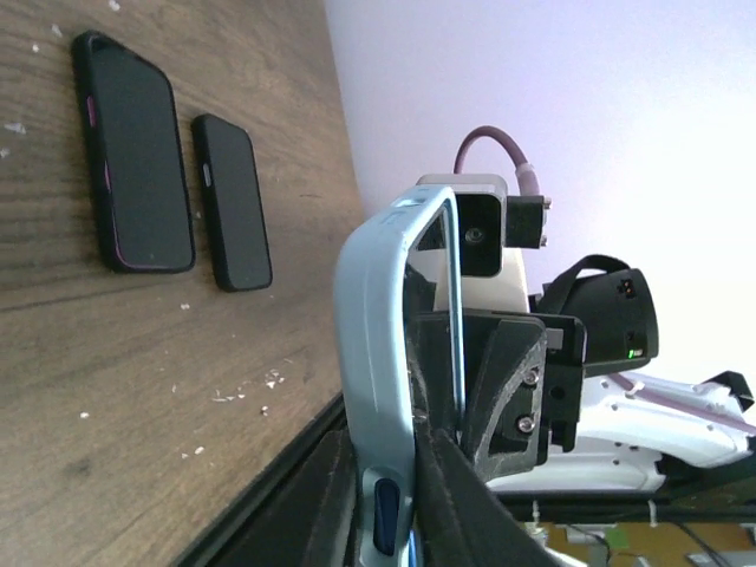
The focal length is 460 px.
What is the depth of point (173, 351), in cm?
32.2
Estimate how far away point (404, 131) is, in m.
0.81
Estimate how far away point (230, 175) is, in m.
0.40
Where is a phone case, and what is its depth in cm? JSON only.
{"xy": [229, 282], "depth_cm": 38.1}
